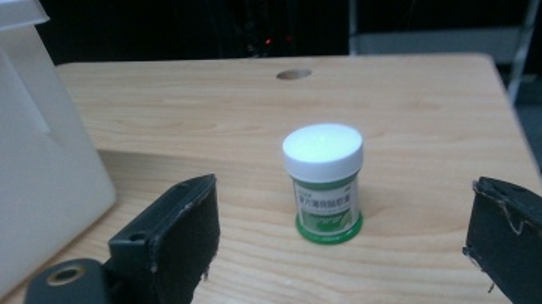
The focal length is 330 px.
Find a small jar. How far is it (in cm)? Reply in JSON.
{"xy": [321, 146], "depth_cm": 16.3}
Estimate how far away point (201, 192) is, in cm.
8.5
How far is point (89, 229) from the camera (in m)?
0.213
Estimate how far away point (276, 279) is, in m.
0.165
